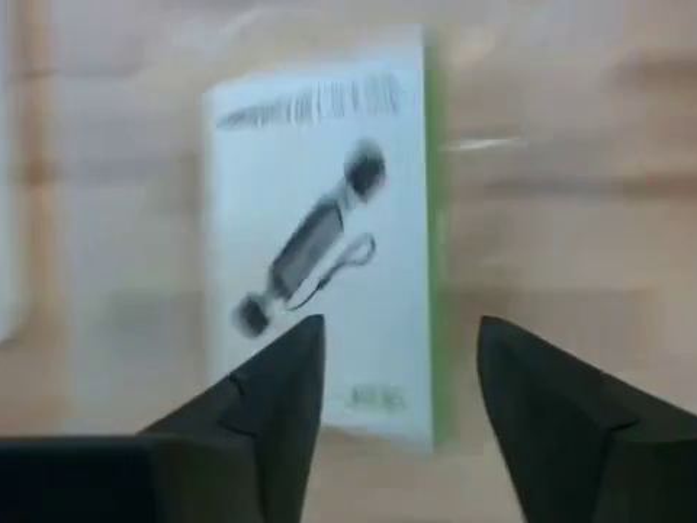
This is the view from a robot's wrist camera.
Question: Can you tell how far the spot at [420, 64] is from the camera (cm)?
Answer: 17.7 cm

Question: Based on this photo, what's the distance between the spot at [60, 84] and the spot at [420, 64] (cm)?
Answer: 14.7 cm

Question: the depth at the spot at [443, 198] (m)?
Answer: 0.179 m

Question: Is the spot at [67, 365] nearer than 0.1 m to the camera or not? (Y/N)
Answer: N

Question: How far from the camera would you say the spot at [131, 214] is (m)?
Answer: 0.196 m

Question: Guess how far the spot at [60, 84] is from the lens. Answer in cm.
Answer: 19.8 cm

